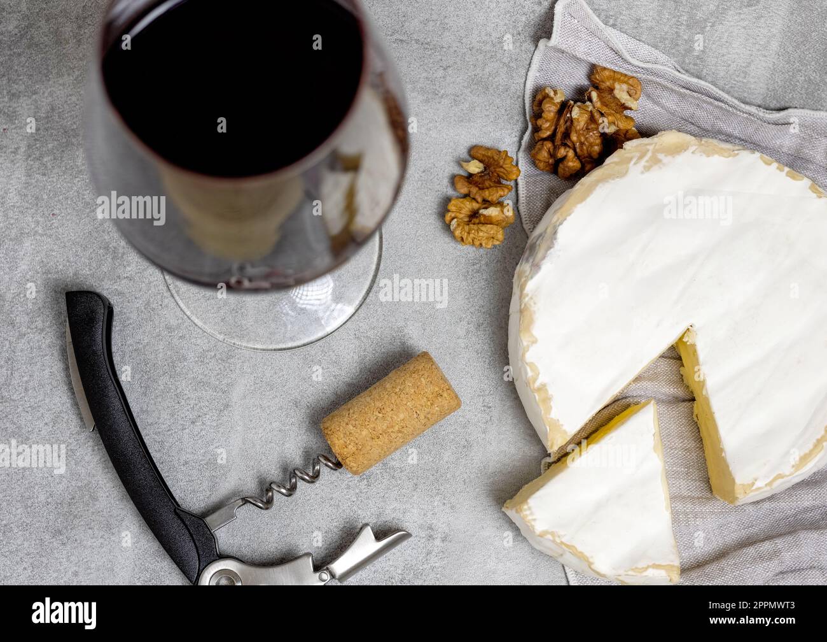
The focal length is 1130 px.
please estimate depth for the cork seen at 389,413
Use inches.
14.8 in
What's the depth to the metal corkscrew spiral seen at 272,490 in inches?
15.1 in
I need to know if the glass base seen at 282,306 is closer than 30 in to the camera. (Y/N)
Y
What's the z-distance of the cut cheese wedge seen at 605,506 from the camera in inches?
14.8 in
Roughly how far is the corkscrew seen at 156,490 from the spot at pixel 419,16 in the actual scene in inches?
7.4 in
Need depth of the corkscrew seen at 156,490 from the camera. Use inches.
14.8 in
